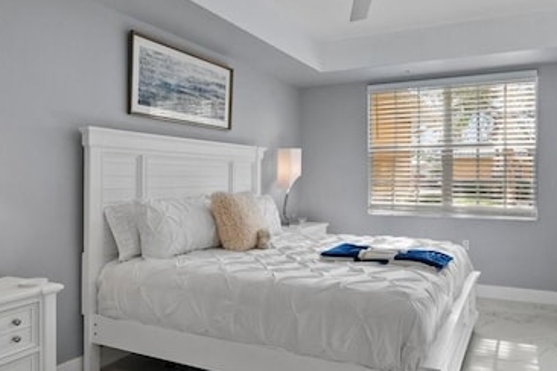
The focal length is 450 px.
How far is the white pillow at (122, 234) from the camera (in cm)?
293.8
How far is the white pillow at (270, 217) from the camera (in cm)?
381.4
